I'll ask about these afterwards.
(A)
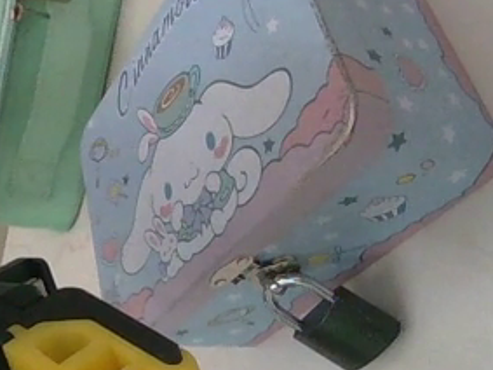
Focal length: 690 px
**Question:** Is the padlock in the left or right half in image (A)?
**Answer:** right

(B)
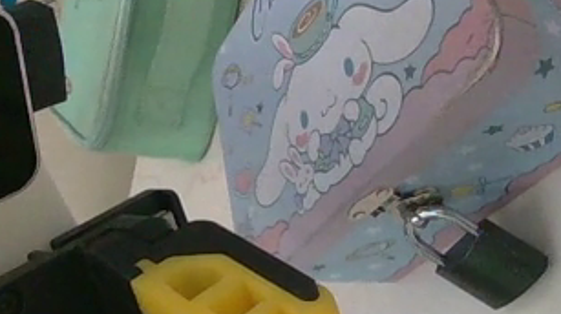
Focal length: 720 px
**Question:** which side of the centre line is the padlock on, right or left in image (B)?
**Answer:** right

